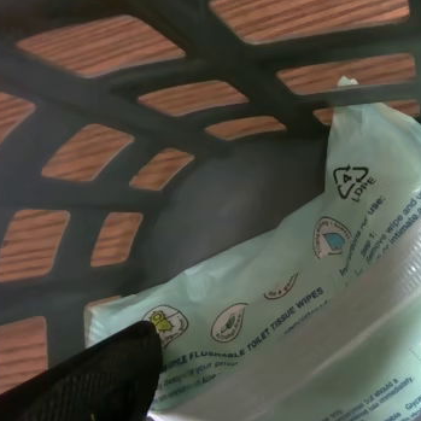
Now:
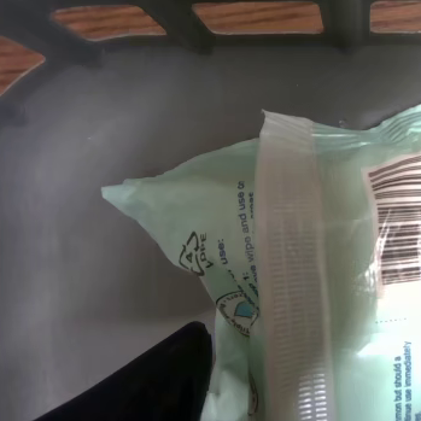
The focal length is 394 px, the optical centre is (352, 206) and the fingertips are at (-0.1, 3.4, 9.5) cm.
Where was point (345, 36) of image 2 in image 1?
out of view
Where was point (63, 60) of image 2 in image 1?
[205, 156]
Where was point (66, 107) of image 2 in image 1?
[204, 190]
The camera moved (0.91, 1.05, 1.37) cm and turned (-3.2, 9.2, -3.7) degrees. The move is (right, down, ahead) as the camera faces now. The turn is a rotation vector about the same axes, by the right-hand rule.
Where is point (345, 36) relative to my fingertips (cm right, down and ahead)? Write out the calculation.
Same point in image 1: out of view, so can't triangulate
Depth by eye ≈ 9.0 cm
Right of the camera = (x − centre x) × depth ÷ focal length = (345 − 352) × 9.0 ÷ 394 = -0.2 cm
Down from the camera = (y − centre y) × depth ÷ focal length = (36 − 206) × 9.0 ÷ 394 = -3.9 cm
From the fingertips = (right, down, depth) − fingertips = (-0.2, -3.9, 9.0) − (-0.1, 3.4, 9.5) = (-0.1, -7.3, -0.5) cm
Is that point where the fingertips would close? no
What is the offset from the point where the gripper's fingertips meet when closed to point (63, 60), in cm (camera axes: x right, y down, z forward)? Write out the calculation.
Same point in image 1: (205, 156)
Lens distortion: small
Corrected for the turn = (205, 156) rotated by (3.2, -9.2, 3.7) degrees = (130, 116)
Disparity in x = 130 − 63 = 67 px
Pixels from centre = 130 − 352 = -222 px
Depth = (focal length × move right − pixels from centre × move ahead) ÷ disparity = (394 × 0.91 − (-222) × 1.37) ÷ 67 = (358.54 − (-304.14)) ÷ 67 = 662.68 ÷ 67 = 9.9 cm
Right of the camera = (x − centre x) × depth ÷ focal length = (63 − 352) × 9.9 ÷ 394 = -7.3 cm
Down from the camera = (y − centre y) × depth ÷ focal length = (60 − 206) × 9.9 ÷ 394 = -3.7 cm
From the fingertips = (right, down, depth) − fingertips = (-7.3, -3.7, 9.9) − (-0.1, 3.4, 9.5) = (-7.2, -7.1, 0.4) cm
Is that point where the fingertips would close? no
